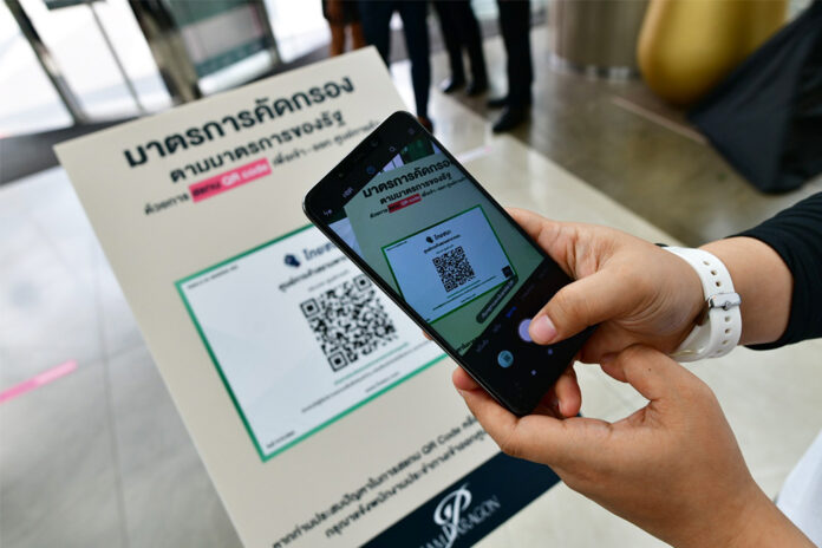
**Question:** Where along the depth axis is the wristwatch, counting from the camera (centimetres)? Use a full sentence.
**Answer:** The estimated depth of the wristwatch from the camera is 27.3 centimeters.

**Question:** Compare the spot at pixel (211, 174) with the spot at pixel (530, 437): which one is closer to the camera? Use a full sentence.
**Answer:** Between the spot at pixel (211, 174) and the spot at pixel (530, 437), the one that comes first in depth is the spot at pixel (530, 437).

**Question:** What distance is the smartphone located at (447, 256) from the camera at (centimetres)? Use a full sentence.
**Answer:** In camera coordinates, the smartphone located at (447, 256) has a depth of 27.7 centimeters.

